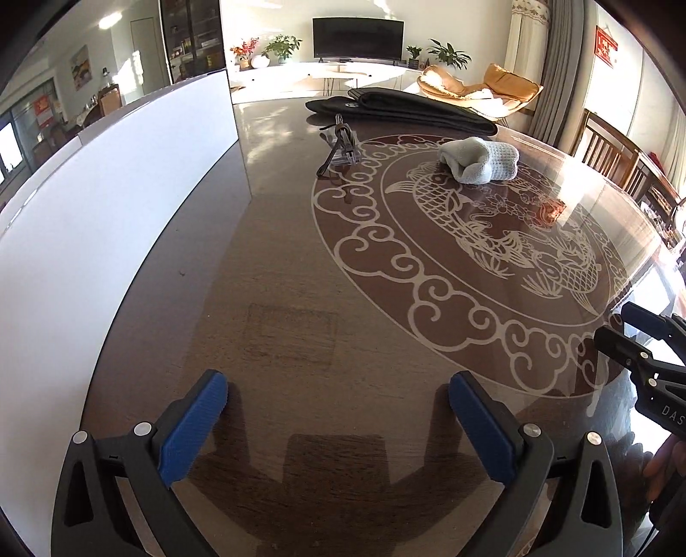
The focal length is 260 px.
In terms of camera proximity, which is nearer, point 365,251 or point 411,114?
point 365,251

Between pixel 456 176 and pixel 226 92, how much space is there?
0.266 meters

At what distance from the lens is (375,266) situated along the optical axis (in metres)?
0.154

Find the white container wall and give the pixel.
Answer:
(107,223)

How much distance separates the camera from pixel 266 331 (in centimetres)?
13.0

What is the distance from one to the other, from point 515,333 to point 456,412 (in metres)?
0.065

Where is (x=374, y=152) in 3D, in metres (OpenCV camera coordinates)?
(0.040, -0.152, 0.244)

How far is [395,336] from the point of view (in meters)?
0.128

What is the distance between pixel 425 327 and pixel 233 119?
315mm

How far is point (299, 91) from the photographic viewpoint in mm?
2029

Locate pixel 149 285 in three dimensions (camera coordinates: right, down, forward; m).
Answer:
(-0.127, -0.008, 0.148)

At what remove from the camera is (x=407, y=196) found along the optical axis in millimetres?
197

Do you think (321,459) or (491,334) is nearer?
(321,459)

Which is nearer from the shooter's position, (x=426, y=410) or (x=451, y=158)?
(x=426, y=410)

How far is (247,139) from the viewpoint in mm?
278

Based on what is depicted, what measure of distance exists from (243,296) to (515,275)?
0.177 meters

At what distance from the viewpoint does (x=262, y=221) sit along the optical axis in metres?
0.179

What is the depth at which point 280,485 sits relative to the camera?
88 mm
